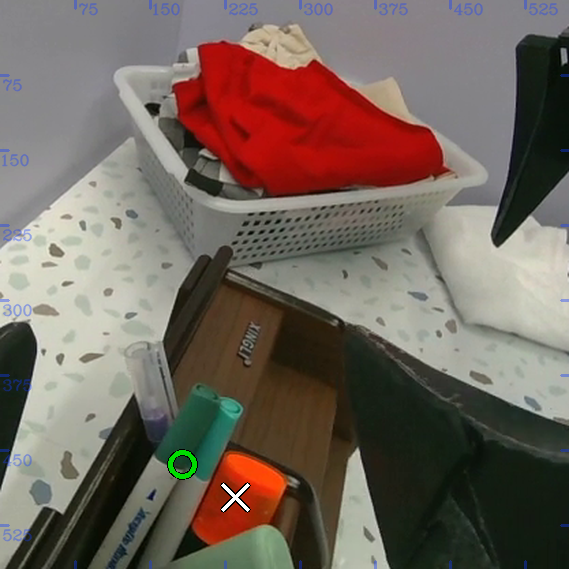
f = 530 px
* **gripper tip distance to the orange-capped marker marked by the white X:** 9 centimeters
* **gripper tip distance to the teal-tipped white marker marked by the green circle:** 7 centimeters
